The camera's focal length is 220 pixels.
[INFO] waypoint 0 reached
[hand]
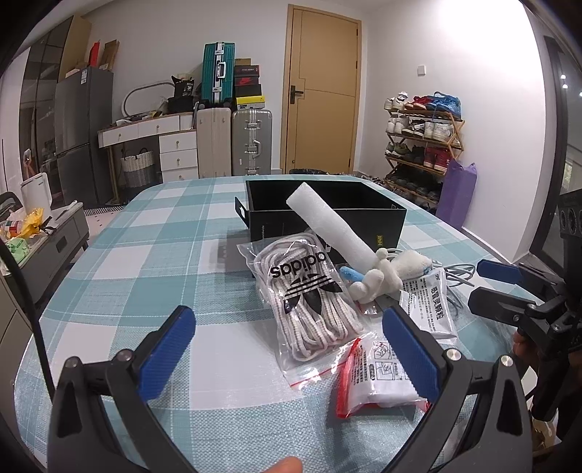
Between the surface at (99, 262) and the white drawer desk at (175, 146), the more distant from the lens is the white drawer desk at (175, 146).
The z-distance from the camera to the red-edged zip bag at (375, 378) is 10.7 centimeters.
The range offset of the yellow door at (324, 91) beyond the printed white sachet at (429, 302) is 192.7 centimeters.
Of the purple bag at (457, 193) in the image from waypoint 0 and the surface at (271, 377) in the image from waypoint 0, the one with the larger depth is the purple bag at (457, 193) in the image from waypoint 0.
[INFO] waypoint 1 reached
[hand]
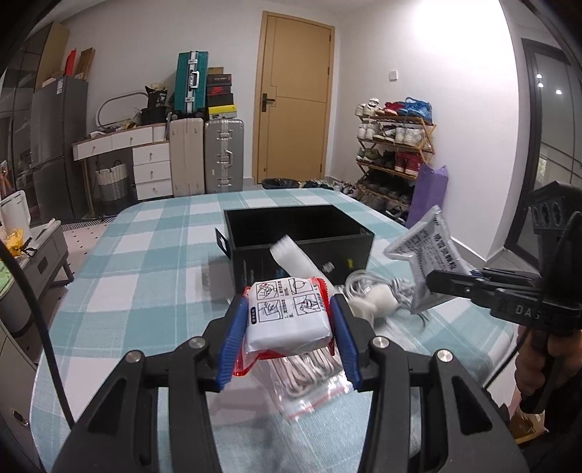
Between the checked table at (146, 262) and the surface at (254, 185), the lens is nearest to the checked table at (146, 262).
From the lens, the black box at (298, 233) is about 36.2 centimeters away.
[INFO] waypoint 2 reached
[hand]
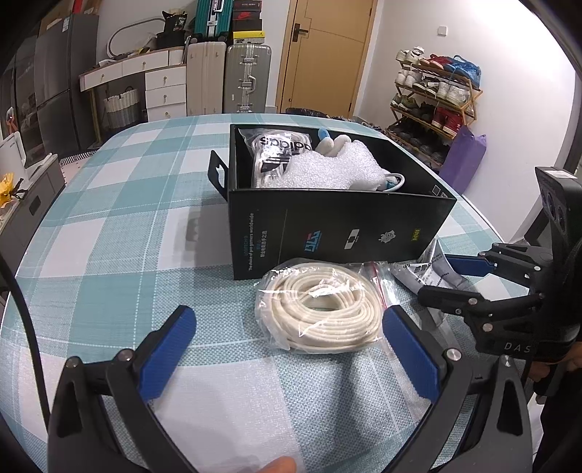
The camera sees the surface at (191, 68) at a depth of 118.4 centimeters.
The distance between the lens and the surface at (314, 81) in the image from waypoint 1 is 213.9 centimeters.
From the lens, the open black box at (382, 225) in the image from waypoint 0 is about 23.3 centimeters away.
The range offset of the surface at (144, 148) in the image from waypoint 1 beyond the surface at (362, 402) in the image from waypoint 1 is 132.8 centimeters.
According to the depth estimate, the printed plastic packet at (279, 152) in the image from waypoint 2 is 16.6 centimeters from the camera.
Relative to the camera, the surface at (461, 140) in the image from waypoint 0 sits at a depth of 113.3 centimeters.
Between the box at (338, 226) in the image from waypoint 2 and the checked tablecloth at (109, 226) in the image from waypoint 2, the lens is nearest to the box.
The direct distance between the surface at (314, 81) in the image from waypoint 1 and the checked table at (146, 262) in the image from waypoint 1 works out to 271.4 centimeters.
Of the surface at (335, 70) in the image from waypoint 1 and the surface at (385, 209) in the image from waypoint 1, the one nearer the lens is the surface at (385, 209) in the image from waypoint 1.
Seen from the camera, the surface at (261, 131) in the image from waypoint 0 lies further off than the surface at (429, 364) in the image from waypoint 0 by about 167.1 centimeters.
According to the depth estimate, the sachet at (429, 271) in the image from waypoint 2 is 17.5 centimeters from the camera.
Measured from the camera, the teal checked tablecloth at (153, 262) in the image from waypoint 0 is 23.7 centimeters away.
